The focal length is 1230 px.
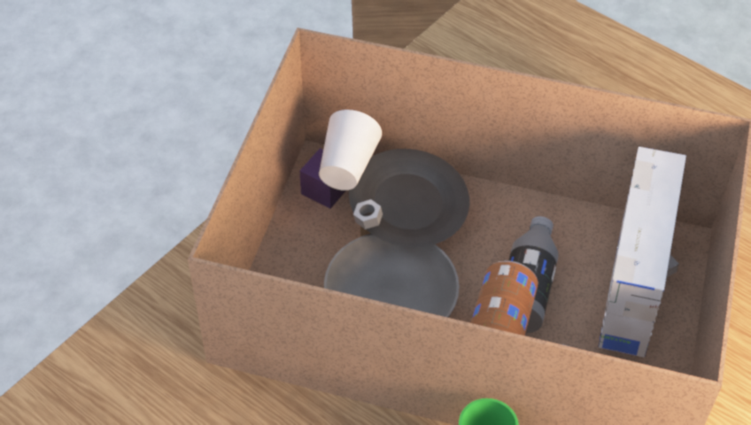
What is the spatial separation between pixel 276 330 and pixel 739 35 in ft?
7.417

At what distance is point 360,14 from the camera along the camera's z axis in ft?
8.834

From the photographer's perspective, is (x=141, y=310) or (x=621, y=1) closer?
(x=141, y=310)

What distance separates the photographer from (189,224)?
290.7 cm

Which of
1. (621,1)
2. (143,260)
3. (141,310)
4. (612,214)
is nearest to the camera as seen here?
(141,310)

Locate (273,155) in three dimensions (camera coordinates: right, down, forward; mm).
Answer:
(-137, -76, 1642)

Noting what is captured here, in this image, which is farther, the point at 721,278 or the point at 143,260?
the point at 143,260

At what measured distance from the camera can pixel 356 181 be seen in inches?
63.76

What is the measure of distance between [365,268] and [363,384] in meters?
0.196

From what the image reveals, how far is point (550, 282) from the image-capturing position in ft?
5.220

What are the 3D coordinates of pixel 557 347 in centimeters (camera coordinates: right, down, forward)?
(19.6, 14.5, 132.4)

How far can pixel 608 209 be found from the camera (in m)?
1.724

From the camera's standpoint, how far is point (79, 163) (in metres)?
3.023

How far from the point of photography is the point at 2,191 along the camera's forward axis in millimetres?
2964

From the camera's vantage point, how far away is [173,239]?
9.443ft

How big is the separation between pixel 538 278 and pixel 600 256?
139 millimetres

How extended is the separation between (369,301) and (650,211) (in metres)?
0.382
